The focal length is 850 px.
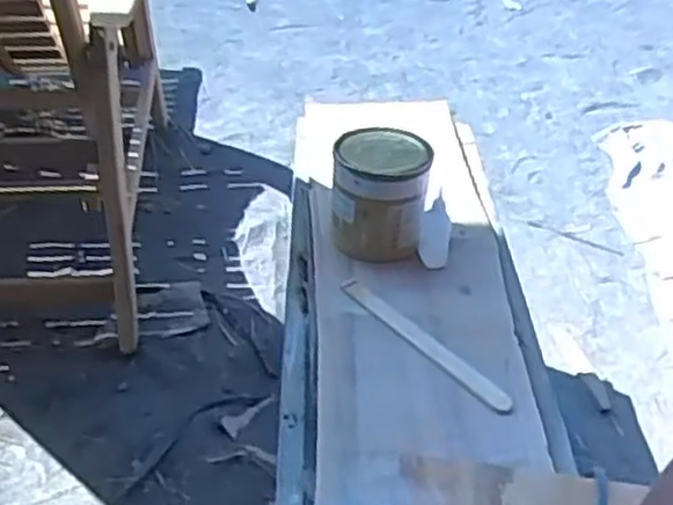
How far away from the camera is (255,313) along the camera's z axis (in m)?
1.422

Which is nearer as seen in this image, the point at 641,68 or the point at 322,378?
the point at 322,378

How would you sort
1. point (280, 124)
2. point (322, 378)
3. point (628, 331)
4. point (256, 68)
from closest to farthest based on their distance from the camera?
1. point (322, 378)
2. point (628, 331)
3. point (280, 124)
4. point (256, 68)

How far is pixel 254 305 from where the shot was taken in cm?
144.5

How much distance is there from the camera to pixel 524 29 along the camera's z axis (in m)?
2.176

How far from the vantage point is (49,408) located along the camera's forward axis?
1273 mm

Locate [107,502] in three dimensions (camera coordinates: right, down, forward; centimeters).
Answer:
(-30.6, 33.3, 114.1)

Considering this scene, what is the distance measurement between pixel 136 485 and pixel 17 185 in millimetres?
532

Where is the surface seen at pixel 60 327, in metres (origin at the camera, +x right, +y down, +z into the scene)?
(-0.446, 0.121, 1.386)

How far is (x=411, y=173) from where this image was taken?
831 mm

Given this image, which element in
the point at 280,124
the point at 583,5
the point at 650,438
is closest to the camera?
the point at 650,438

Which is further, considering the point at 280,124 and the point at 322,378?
the point at 280,124

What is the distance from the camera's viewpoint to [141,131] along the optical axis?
174.9 centimetres

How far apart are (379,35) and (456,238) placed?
1.338 metres

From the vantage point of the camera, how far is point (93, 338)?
137.7 centimetres

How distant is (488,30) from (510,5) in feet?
0.524

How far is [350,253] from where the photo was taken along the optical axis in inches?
35.08

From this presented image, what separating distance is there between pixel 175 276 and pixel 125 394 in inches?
10.39

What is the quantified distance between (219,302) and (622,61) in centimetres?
122.5

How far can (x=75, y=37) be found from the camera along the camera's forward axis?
1148mm

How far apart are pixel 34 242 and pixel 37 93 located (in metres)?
0.420

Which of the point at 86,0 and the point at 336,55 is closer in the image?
the point at 86,0

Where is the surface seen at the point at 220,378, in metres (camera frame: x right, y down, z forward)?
(-0.176, 0.191, 1.292)
